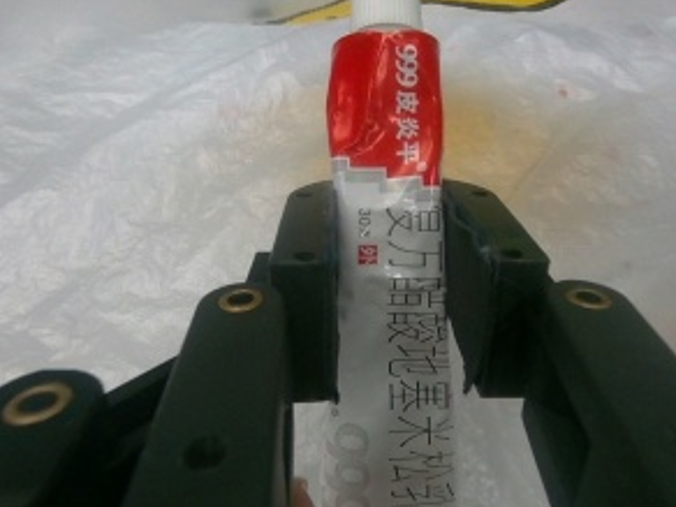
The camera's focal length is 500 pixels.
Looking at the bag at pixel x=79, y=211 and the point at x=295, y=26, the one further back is the point at x=295, y=26.
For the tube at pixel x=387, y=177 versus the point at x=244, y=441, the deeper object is the tube at pixel x=387, y=177.
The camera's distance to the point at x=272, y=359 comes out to 64 mm.
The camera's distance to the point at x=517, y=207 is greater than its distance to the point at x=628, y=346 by 107 mm.
